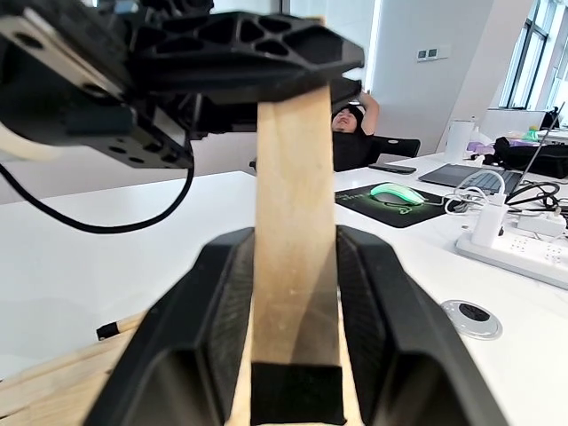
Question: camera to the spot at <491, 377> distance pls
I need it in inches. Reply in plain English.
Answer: Approximately 8.9 inches.

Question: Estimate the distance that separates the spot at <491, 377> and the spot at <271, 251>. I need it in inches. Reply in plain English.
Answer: Close to 10.0 inches.

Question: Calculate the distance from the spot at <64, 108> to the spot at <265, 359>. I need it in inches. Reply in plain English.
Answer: Roughly 5.1 inches.

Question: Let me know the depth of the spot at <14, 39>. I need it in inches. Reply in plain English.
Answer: Roughly 3.3 inches.

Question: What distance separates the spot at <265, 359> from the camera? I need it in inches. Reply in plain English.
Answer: It's 3.3 inches away.

